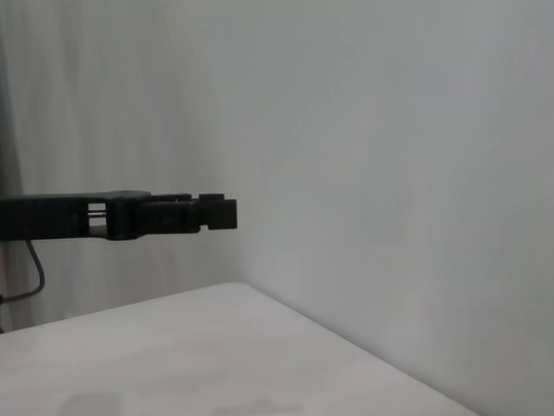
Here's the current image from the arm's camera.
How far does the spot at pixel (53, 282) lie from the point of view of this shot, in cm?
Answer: 158.0 cm
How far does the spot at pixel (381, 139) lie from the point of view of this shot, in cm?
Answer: 60.6 cm
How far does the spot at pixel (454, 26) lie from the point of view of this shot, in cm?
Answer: 51.9 cm
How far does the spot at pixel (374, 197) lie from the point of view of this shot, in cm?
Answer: 62.6 cm
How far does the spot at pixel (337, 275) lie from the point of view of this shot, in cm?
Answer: 69.2 cm
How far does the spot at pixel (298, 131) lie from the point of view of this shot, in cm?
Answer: 71.0 cm
